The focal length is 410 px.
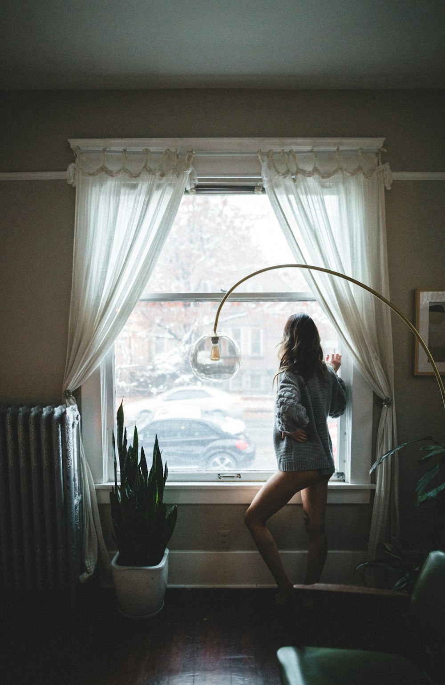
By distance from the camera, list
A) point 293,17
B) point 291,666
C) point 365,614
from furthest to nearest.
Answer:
point 365,614 > point 293,17 > point 291,666

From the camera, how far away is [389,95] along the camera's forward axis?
2.47 m

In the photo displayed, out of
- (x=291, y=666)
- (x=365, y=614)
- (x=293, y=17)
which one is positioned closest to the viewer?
(x=291, y=666)

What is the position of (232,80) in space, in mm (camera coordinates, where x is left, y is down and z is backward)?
(-55, -1511, -2373)

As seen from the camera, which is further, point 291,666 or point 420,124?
point 420,124

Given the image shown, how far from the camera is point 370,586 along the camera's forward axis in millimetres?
2439

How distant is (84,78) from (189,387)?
1.90 meters

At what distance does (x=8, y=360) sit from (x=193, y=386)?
1.14m

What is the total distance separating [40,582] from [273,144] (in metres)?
2.81

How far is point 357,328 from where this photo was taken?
2404 millimetres

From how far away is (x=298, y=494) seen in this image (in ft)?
8.24

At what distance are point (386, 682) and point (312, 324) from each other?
4.79 feet

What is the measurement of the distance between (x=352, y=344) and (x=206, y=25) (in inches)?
70.3

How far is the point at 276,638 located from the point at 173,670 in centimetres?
53

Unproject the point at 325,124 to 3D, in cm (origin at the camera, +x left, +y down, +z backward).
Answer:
(-62, -131, -247)

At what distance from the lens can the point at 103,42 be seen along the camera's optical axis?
2.04m

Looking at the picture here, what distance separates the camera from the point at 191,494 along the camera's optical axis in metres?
2.51

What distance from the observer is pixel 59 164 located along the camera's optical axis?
249cm

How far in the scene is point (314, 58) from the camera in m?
2.18

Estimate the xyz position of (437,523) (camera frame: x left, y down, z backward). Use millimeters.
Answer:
(-1083, 916, -2080)

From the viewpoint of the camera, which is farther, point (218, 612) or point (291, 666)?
point (218, 612)

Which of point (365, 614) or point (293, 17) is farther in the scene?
point (365, 614)

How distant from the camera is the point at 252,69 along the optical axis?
2271 mm
